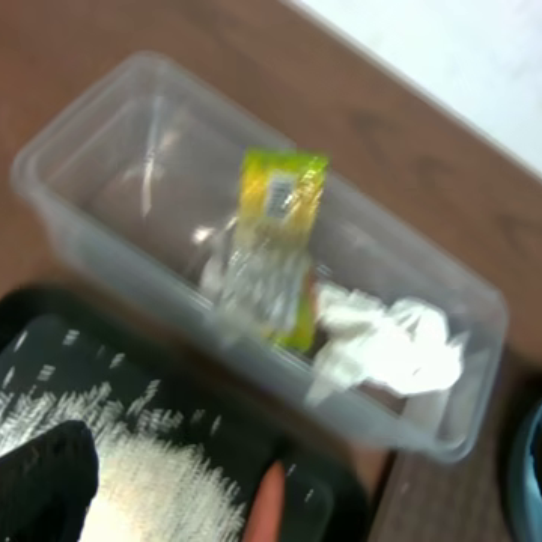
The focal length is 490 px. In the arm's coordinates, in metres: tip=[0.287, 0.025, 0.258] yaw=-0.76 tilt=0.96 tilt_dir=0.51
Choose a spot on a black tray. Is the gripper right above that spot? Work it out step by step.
Black tray: at (42, 310)
Going straight down, the gripper lands at: (147, 481)
Offset right in the picture ~ -0.082 m
Offset up in the picture ~ 0.101 m
Picture right, in the arm's axes = (cos(yaw), sin(yaw)) = (cos(-0.76), sin(-0.76)) = (0.725, -0.689)
Picture up, in the arm's axes = (-sin(yaw), cos(yaw)) = (0.689, 0.725)
Move = offset right * picture right + offset up * picture up = -0.082 * (0.725, -0.689) + 0.101 * (0.689, 0.725) = (0.010, 0.130) m
New position = tip + move = (0.287, 0.025) + (0.010, 0.130) = (0.297, 0.155) m
Length of the move = sqrt(0.010**2 + 0.130**2) = 0.130 m
Lined up (within 0.02 m)? 0.130 >= 0.02, so no
